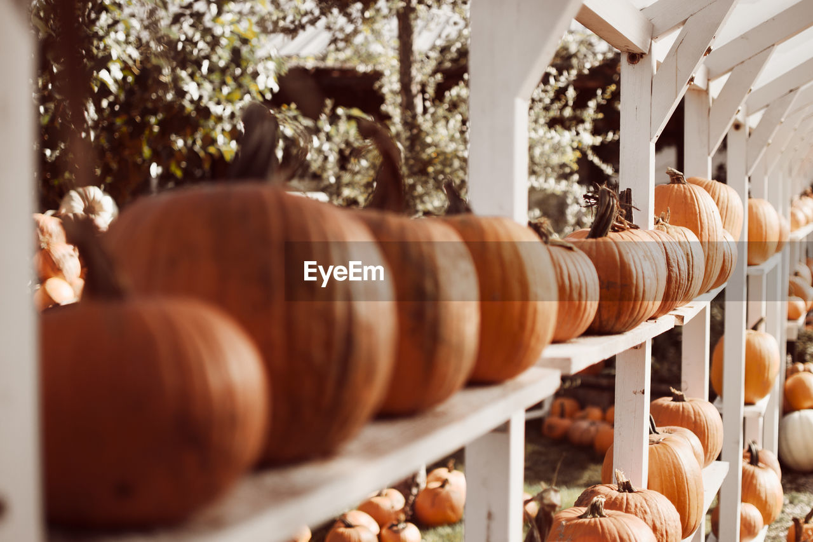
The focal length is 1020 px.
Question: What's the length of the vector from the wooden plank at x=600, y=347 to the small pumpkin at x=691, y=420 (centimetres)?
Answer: ~158.8 cm

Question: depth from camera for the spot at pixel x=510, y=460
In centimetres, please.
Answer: Depth: 195.7 cm.

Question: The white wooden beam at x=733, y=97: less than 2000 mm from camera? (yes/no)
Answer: no

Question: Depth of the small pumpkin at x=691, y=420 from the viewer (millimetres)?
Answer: Looks like 3553 mm.

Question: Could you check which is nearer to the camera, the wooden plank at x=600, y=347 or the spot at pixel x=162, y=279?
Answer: the spot at pixel x=162, y=279

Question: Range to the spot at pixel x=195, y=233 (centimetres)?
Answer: I'd say 150.0 cm.

